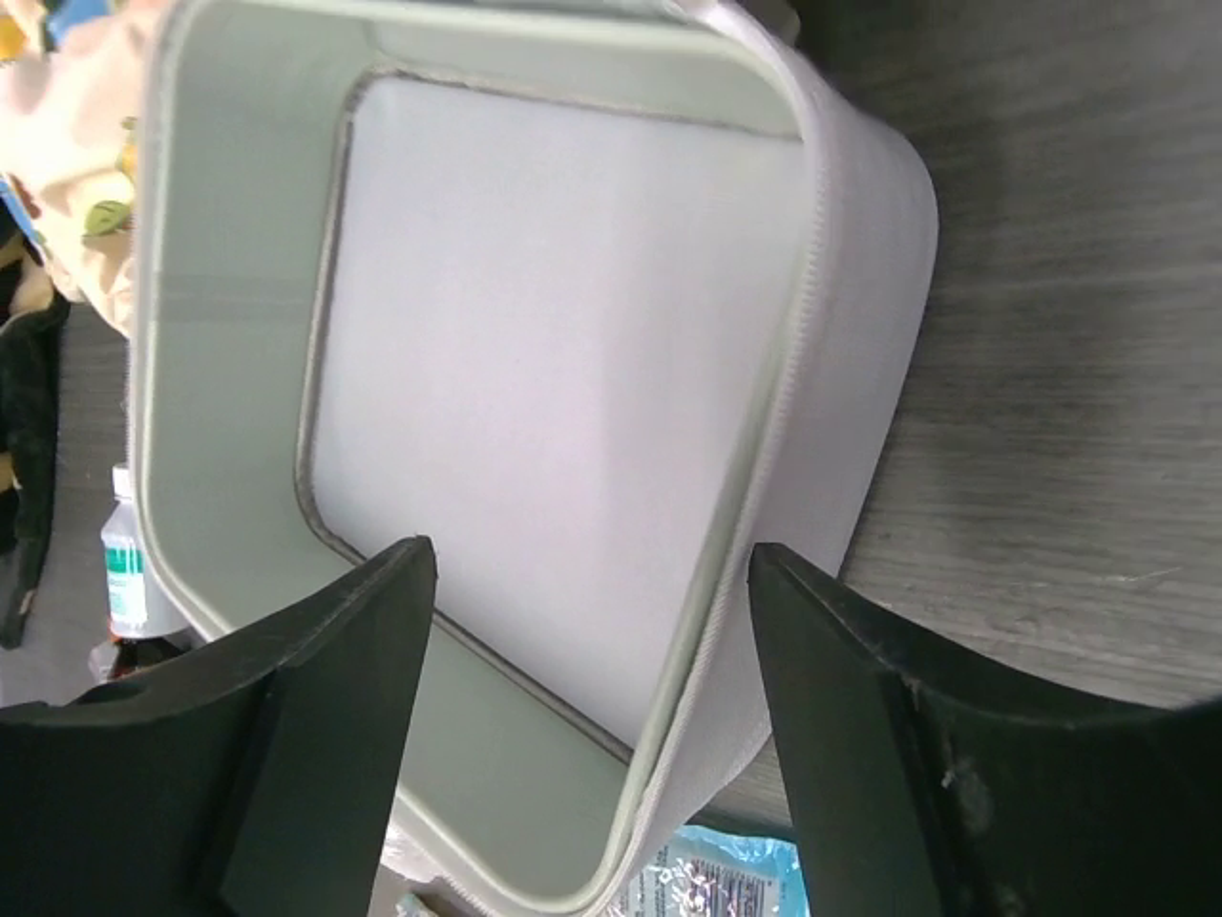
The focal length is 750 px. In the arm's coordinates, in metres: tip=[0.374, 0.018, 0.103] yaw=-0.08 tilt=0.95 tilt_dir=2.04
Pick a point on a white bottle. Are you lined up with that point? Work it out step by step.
White bottle: pixel (142, 610)
Spot straight below the gripper: (775, 499)
Error right in the image ≈ -0.374 m
Error up in the image ≈ -0.095 m
Image right, in the arm's axes = (cos(yaw), sin(yaw)) = (cos(-0.08), sin(-0.08)) = (0.997, -0.080)
Image up, in the arm's axes = (-sin(yaw), cos(yaw)) = (0.080, 0.997)
Move = error right × image right + error up × image up = -0.374 × (0.997, -0.080) + (-0.095) × (0.080, 0.997) = (-0.380, -0.065) m
Target = tip + move = (0.374, 0.018) + (-0.380, -0.065) = (-0.006, -0.047) m
Distance to move = √((-0.380)² + (-0.065)²) = 0.386 m
Lined up (within 0.02 m)? 0.386 ≥ 0.02, so no
